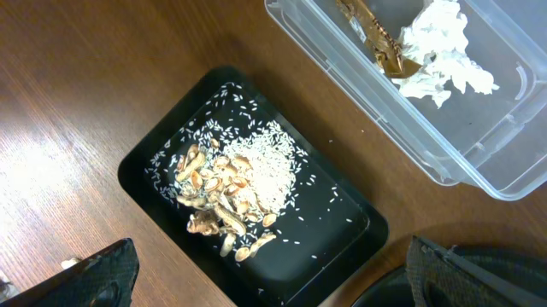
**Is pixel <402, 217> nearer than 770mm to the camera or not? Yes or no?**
Yes

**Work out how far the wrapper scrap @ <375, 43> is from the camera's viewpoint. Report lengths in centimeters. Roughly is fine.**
30cm

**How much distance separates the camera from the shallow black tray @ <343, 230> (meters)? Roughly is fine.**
0.34m

